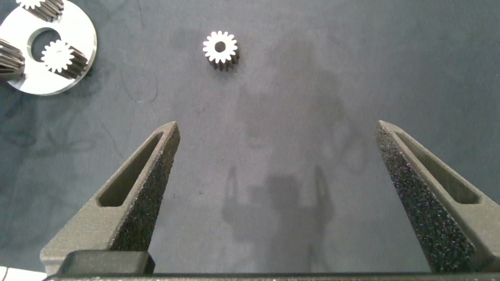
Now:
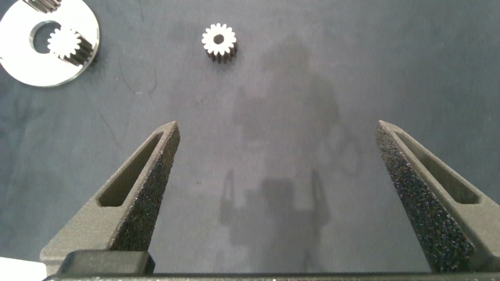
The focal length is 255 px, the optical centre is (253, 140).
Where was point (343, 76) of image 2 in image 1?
[348, 82]
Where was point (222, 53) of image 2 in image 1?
[223, 61]
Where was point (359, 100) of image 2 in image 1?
[365, 107]
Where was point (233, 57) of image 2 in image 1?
[235, 64]
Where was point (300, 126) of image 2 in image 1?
[304, 134]
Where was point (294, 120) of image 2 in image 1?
[297, 129]
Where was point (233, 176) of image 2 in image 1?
[236, 186]
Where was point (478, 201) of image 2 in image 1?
on the gripper
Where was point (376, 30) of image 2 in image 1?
[382, 35]
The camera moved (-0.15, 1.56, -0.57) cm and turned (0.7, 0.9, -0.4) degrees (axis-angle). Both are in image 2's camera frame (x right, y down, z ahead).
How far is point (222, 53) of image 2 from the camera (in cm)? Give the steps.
Match in image 1: (223, 61)
Lens distortion: small
Corrected for the turn = (223, 61) rotated by (-0.7, -0.9, 0.4) degrees = (220, 64)
Shift in y = 64 - 53 = 11 px
Pixels from centre = 64 - 140 = -76 px
Depth = (focal length * move down - pixels from centre * move ahead) / shift = (255 * 1.56 - (-76) * (-0.57)) / 11 = (397.8 - 43.32) / 11 = 354.48 / 11 = 32.2 cm
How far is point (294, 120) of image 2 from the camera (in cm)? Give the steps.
Match in image 1: (297, 129)
Lens distortion: small
Corrected for the turn = (297, 129) rotated by (-0.7, -0.9, 0.4) degrees = (293, 132)
Shift in y = 132 - 120 = 12 px
Pixels from centre = 132 - 140 = -8 px
Depth = (focal length * move down - pixels from centre * move ahead) / shift = (255 * 1.56 - (-8) * (-0.57)) / 12 = (397.8 - 4.56) / 12 = 393.24 / 12 = 32.8 cm
